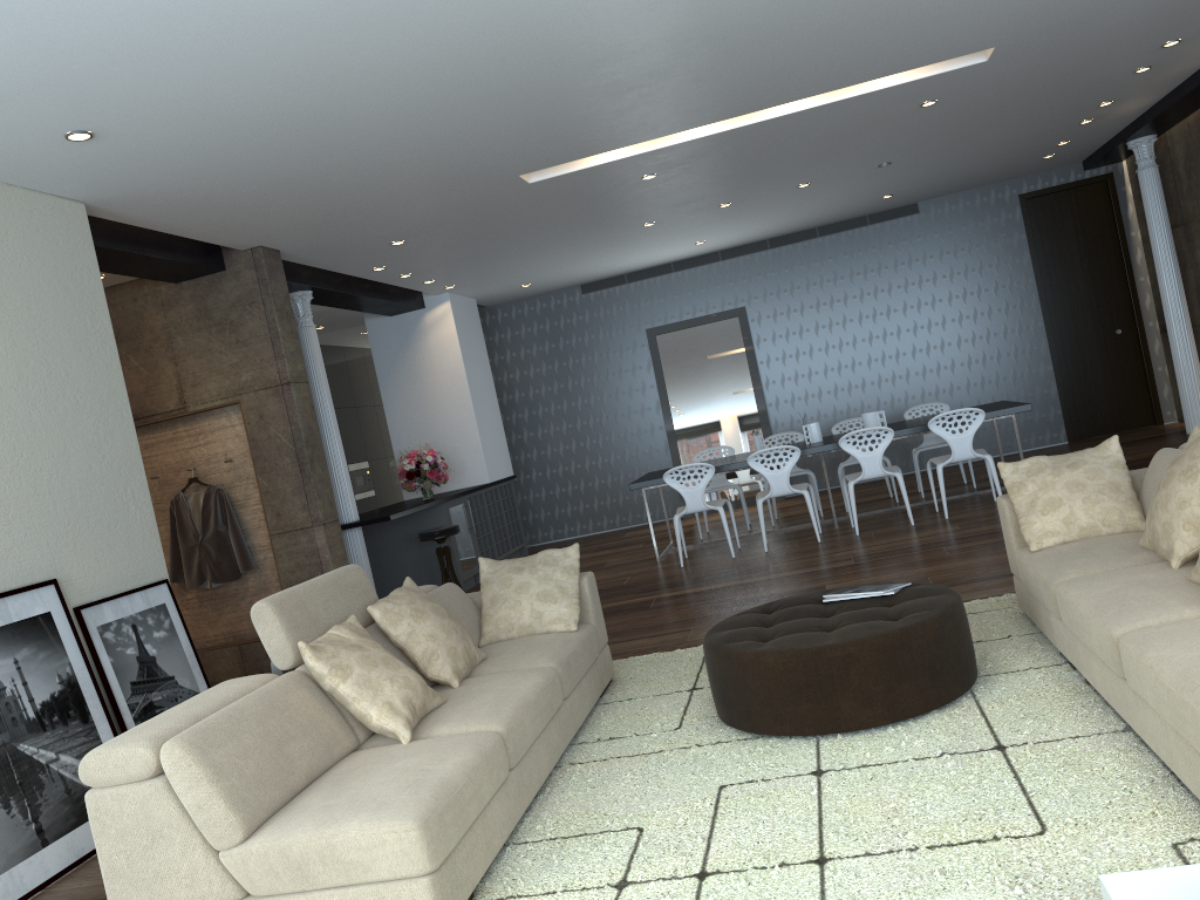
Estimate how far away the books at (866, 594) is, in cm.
438.0
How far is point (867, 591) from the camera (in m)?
4.38
